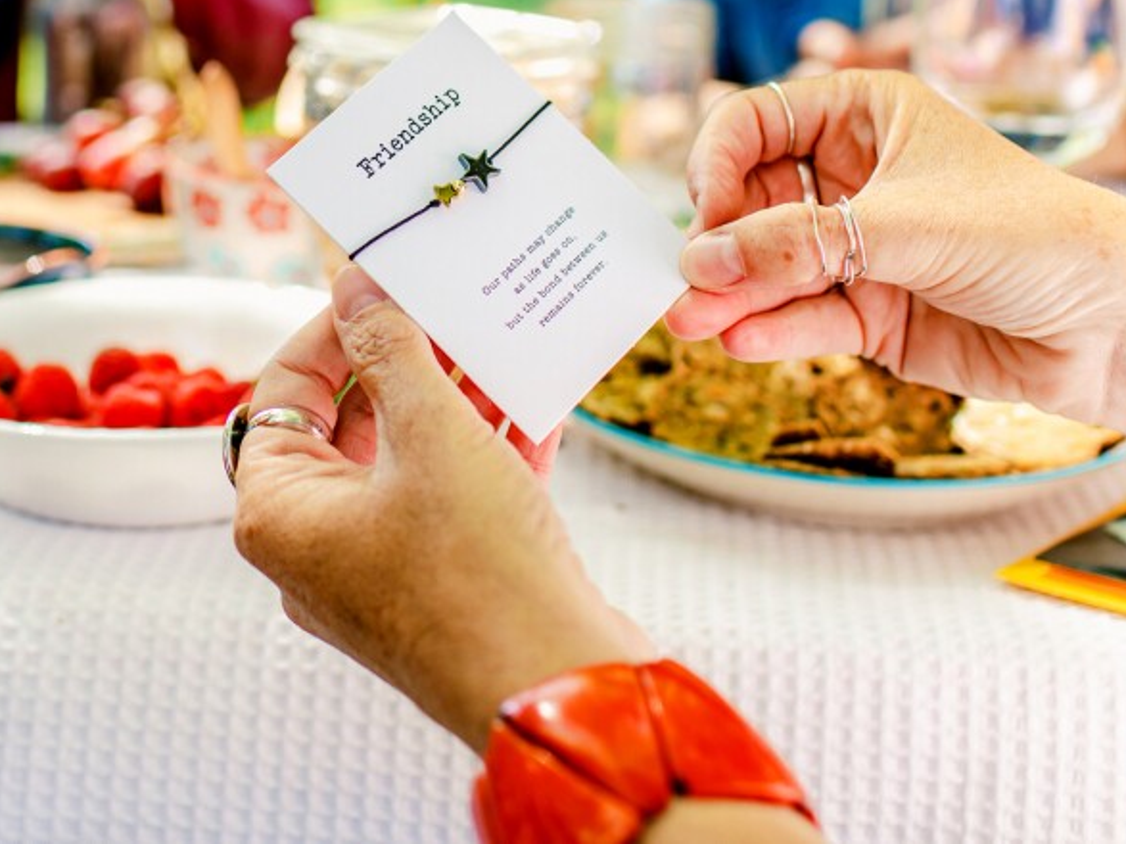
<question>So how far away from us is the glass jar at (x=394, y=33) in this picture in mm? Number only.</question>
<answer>979</answer>
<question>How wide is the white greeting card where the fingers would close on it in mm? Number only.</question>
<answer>81</answer>
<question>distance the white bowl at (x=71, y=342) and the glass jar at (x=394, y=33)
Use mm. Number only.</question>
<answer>209</answer>
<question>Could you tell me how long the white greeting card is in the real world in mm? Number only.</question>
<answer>123</answer>
